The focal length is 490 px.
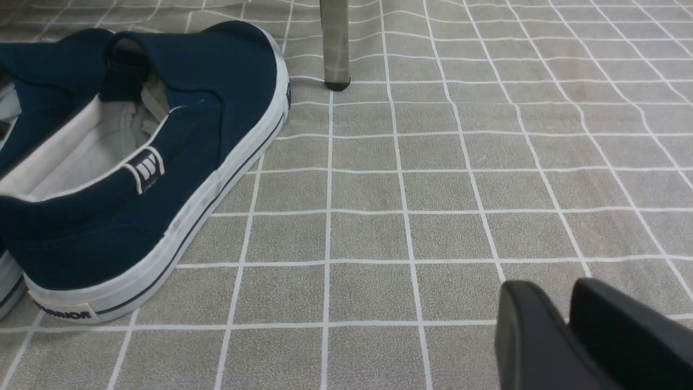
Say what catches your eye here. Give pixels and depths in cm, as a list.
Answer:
- shelf leg (335,49): 38.4 cm

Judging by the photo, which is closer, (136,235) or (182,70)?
(136,235)

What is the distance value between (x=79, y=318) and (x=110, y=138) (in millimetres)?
111

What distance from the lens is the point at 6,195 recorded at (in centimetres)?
20.4

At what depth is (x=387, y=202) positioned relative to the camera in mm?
313

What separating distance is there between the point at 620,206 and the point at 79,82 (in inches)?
13.76

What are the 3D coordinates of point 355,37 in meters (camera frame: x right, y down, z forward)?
(-0.001, -0.160, 0.473)

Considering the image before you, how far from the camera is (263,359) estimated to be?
236 mm

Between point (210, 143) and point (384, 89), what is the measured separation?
17.2cm

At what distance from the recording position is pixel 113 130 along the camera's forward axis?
0.982 feet

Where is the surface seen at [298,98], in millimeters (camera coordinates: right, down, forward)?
(-47, -84, 394)

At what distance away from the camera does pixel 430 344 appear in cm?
24.3

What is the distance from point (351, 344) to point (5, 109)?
9.36 inches

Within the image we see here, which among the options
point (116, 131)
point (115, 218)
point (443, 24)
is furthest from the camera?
point (443, 24)

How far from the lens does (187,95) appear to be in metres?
0.289

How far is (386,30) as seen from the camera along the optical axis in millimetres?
485

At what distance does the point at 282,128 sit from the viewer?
36.7 centimetres

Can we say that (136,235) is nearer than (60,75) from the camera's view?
Yes
